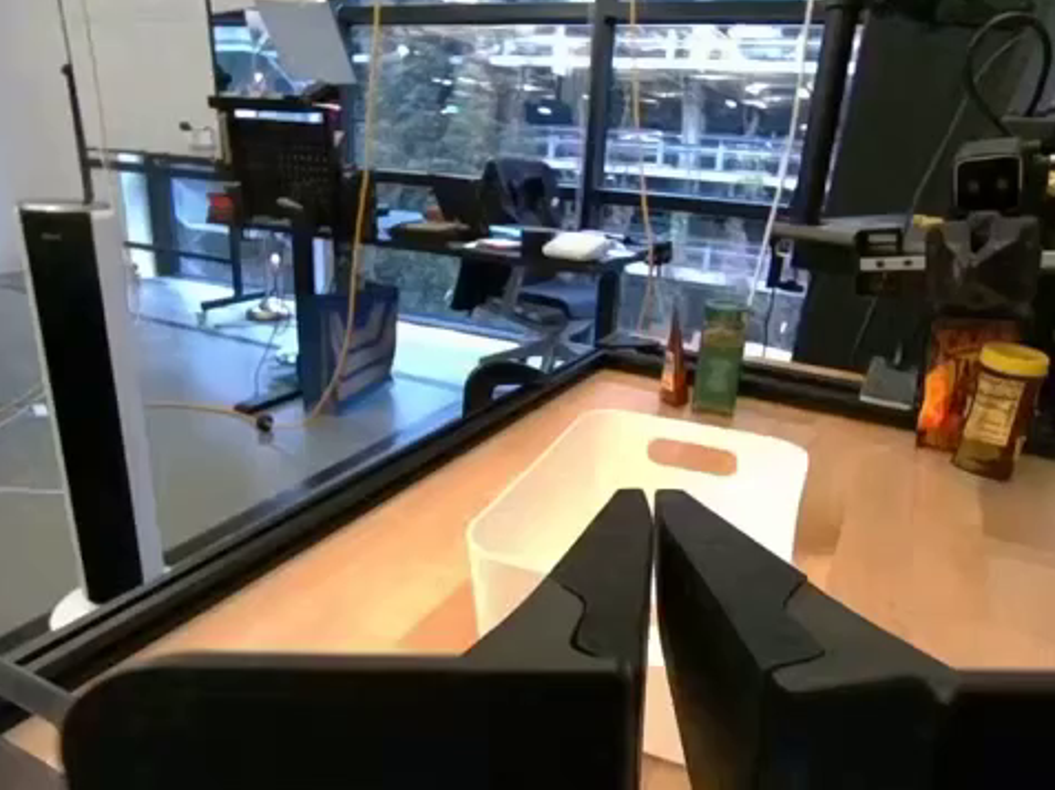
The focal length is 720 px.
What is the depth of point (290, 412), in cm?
297.4
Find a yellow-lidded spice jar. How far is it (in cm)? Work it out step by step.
Position in the image: (1014, 368)
Opposite edges: (985, 474), (1018, 345)
Apparent size = √((1018 − 985)² + (474 − 345)²) = 133 px
Real size ≈ 11.0 cm
Depth = focal length × real size ÷ apparent size = 720 × 11.0 ÷ 133 = 59.5 cm
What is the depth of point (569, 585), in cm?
7.3
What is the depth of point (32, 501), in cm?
210.8
